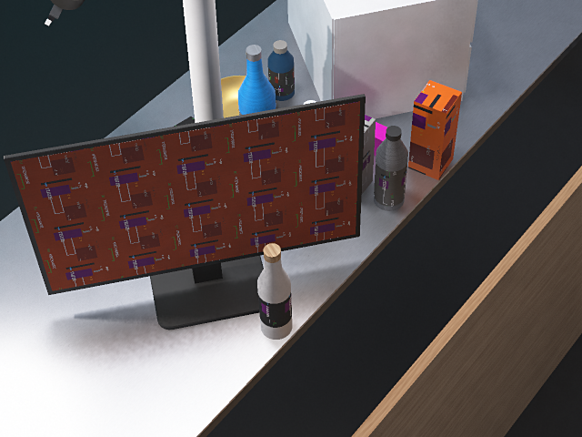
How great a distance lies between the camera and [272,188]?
75.53 inches

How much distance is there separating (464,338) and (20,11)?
7.741 feet

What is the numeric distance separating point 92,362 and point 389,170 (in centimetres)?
67.7

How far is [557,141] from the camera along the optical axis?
3190 millimetres

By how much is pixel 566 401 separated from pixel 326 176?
1.07 m

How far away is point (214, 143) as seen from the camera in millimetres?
1801

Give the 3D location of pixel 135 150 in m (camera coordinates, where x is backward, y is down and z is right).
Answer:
(-1.774, -0.111, -0.254)

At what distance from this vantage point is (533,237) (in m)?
1.87

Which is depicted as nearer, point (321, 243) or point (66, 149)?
point (66, 149)

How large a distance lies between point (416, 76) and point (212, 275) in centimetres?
63.4

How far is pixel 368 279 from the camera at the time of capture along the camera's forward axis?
2.88 meters

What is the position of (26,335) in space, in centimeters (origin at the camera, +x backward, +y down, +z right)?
(-203.5, 22.0, -49.7)

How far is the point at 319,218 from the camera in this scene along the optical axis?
2.01 metres

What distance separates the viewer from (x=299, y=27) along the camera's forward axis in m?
2.48

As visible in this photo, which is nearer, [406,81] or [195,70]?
[195,70]

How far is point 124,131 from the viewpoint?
7.797 ft

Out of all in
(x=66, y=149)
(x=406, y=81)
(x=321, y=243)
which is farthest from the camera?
(x=406, y=81)
